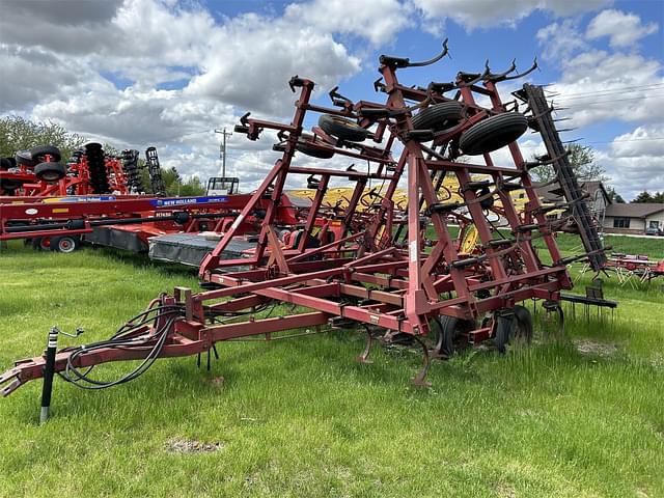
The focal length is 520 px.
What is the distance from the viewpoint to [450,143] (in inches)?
226

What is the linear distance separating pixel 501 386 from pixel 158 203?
5.69 metres

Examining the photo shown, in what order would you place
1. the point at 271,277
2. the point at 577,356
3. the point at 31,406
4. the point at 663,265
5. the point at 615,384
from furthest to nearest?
the point at 663,265 → the point at 271,277 → the point at 577,356 → the point at 615,384 → the point at 31,406

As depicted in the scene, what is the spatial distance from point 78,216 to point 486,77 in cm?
593

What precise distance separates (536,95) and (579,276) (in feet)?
21.6

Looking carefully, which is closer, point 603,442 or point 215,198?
point 603,442

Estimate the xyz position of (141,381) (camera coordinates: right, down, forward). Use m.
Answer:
(-1.50, 1.04, 4.08)

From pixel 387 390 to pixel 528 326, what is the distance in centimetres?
198

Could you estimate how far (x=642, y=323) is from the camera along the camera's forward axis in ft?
22.3

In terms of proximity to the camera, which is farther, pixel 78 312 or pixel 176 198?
pixel 176 198

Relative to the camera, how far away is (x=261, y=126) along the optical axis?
5.67 metres

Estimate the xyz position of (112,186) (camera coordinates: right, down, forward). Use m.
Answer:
(-7.24, -2.07, 17.11)

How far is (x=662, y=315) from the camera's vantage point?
781cm

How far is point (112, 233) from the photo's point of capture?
11.9 metres

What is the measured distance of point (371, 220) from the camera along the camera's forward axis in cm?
719

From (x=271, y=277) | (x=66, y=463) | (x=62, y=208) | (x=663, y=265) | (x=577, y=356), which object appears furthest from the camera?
(x=663, y=265)

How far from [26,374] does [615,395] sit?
4.24 m

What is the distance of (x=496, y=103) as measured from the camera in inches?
240

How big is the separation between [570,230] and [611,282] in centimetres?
685

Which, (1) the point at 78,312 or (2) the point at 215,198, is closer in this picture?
(1) the point at 78,312

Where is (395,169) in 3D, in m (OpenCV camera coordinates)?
(0.86, -1.07, 6.98)

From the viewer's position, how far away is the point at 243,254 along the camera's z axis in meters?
7.95

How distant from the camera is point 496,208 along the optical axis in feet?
27.1
